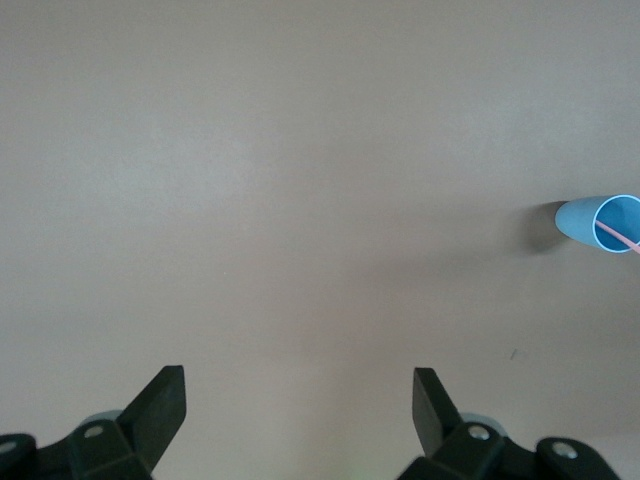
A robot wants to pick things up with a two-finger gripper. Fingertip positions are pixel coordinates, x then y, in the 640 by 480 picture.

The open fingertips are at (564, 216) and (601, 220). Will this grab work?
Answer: Yes

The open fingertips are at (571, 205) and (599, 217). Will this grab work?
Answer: Yes

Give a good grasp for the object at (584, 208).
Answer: [[583, 250], [595, 190]]

